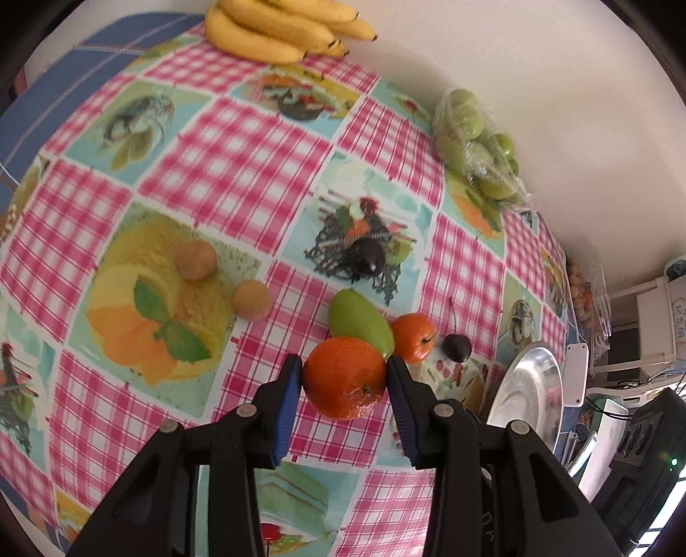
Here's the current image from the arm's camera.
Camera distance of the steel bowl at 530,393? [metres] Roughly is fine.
Its depth is about 0.28 metres.
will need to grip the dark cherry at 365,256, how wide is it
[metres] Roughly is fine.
0.03 metres wide.
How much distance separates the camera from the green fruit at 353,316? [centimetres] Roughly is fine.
16 centimetres from the camera.
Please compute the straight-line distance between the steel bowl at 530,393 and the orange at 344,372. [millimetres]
I'd say 326 millimetres.
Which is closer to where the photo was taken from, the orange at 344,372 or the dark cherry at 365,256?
The closer one is the orange.
